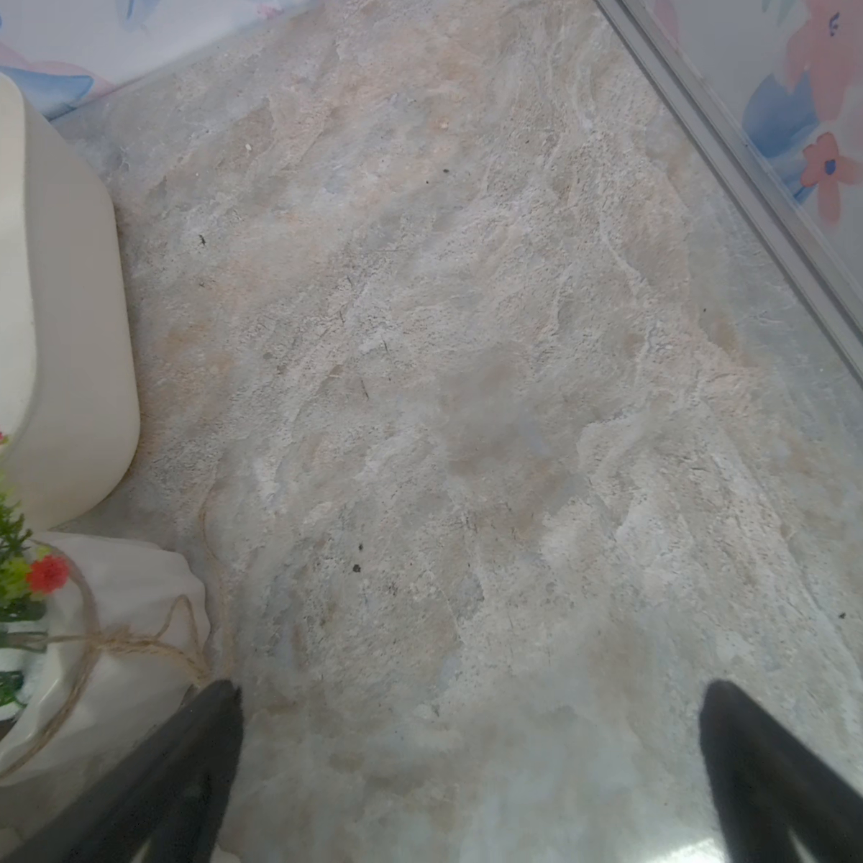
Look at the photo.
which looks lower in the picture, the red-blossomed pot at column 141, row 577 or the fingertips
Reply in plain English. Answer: The fingertips are lower in the picture.
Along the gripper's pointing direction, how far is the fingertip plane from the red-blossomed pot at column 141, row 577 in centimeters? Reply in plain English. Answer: 11.8 centimeters forward.
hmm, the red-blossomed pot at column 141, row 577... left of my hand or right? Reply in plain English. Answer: Left for the red-blossomed pot at column 141, row 577.
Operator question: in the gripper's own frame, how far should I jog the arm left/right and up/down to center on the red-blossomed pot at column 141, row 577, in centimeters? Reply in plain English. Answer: Shift 16.6 centimeters left and 7.6 centimeters down.
